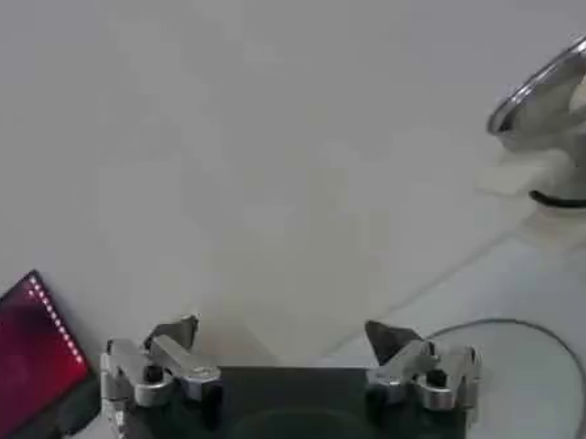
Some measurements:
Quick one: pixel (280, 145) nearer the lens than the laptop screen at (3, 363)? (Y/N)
Y.
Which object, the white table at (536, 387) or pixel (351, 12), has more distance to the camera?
Pixel (351, 12).
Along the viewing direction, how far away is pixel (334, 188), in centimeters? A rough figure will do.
71 centimeters.
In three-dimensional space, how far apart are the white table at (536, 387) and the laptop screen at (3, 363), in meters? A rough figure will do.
0.93 meters.
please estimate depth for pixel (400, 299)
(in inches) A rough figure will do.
30 inches.
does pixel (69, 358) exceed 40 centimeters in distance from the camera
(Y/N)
Y.
